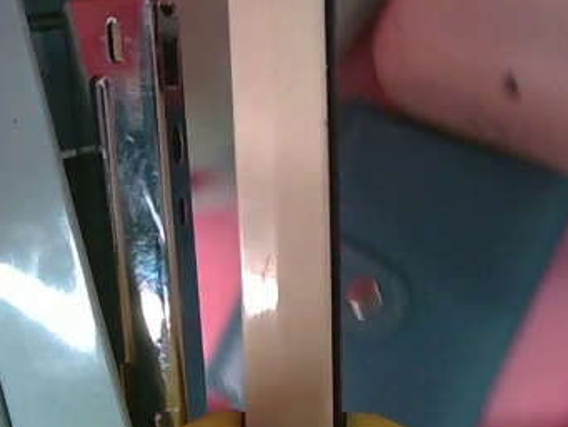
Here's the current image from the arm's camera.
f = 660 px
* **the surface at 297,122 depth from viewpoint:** 3.0 inches
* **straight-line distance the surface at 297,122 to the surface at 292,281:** 0.7 inches
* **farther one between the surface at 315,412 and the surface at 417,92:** The surface at 417,92
